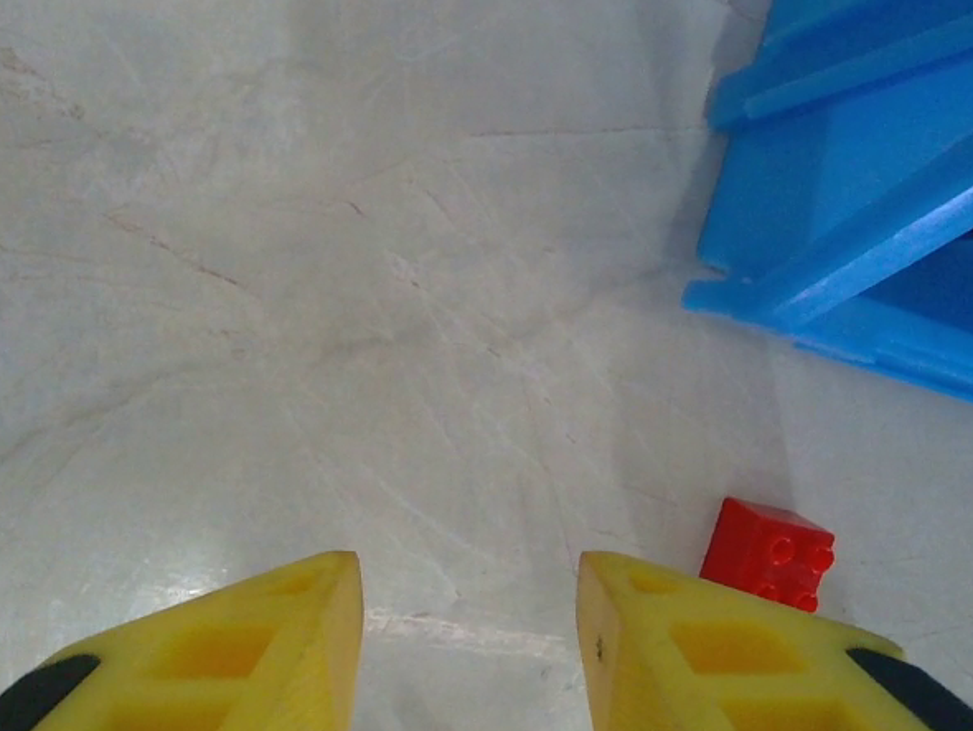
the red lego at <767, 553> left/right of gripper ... right
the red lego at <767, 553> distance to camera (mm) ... 206
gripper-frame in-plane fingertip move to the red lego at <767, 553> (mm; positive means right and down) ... (97, 79)
